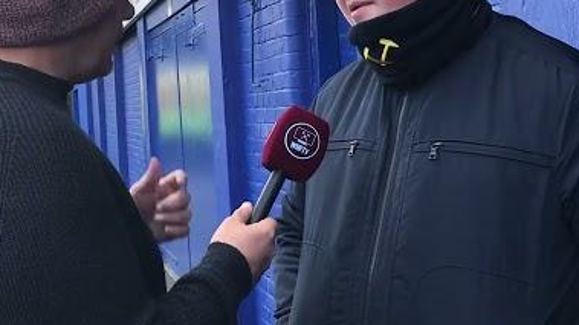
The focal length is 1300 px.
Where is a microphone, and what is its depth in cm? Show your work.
Position in the image: (291, 153)
Opposite edges: (249, 223), (313, 113)
Size in pixels = sqrt((313 - 249)^2 + (223 - 113)^2) = 127 px
Actual size ≈ 23.7 cm
Depth = focal length * actual size / size in pixels = 1300 * 23.7 / 127 = 242.6 cm
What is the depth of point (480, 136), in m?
2.315
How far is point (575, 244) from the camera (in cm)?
224.1
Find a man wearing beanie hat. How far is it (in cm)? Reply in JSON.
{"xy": [37, 171], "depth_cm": 202.6}
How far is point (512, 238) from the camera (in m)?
2.255
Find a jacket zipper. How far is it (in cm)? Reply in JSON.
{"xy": [379, 226], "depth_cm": 242.0}
